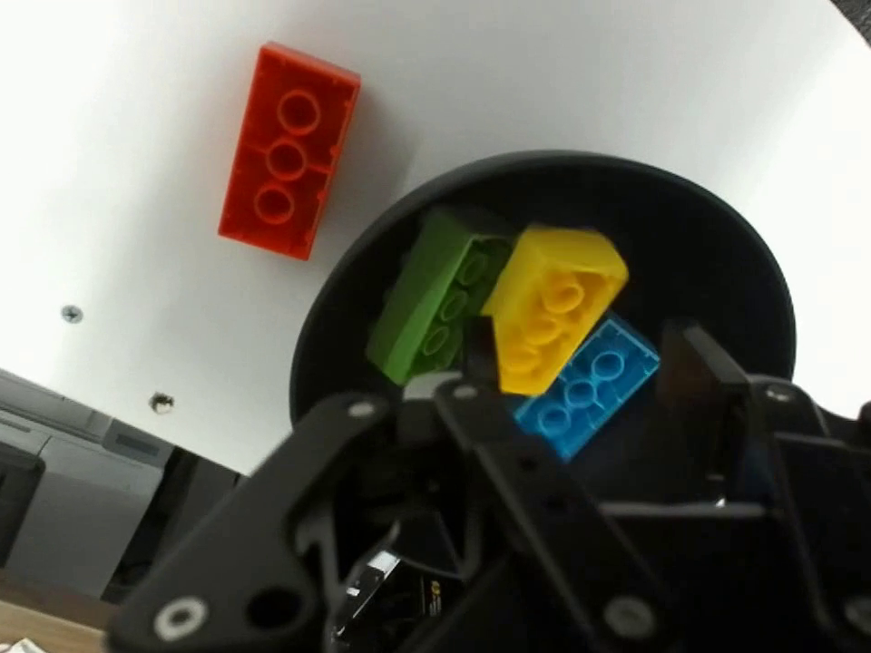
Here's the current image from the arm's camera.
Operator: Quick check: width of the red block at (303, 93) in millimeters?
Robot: Approximately 32 millimeters.
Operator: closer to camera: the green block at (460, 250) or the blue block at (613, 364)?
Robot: The green block.
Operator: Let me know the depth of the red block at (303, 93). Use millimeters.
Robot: Approximately 210 millimeters.
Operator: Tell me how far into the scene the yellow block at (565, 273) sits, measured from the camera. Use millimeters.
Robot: Approximately 195 millimeters.
